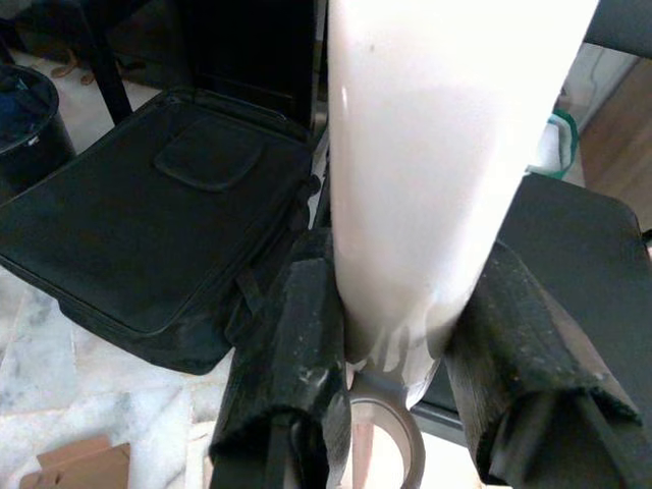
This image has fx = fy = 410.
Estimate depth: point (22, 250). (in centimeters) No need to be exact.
Looks like 61 cm.
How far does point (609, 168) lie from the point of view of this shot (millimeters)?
Its depth is about 1070 mm.
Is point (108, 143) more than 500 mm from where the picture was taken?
Yes.
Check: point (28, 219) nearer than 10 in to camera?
No.
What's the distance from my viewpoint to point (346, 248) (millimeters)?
It's roughly 61 mm from the lens.
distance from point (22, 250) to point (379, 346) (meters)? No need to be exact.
roughly 0.71 m
